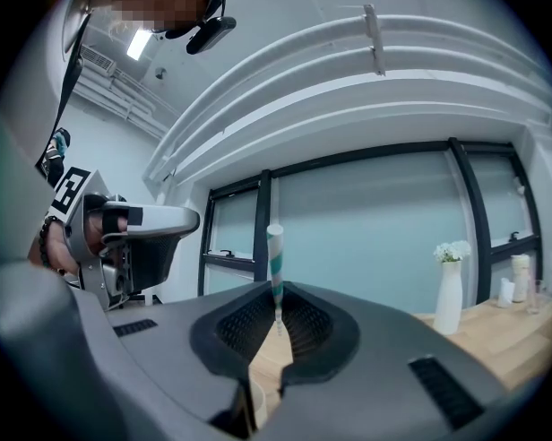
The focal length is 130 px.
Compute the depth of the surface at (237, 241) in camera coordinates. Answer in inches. around 52.1 in
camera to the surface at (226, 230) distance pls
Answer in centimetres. around 145.7 cm
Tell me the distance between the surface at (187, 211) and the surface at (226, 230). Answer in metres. around 1.409 m
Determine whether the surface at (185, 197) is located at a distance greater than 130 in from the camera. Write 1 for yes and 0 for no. 0
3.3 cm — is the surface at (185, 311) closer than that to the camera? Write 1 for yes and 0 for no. 0
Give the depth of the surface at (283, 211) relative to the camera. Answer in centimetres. around 113.6 cm
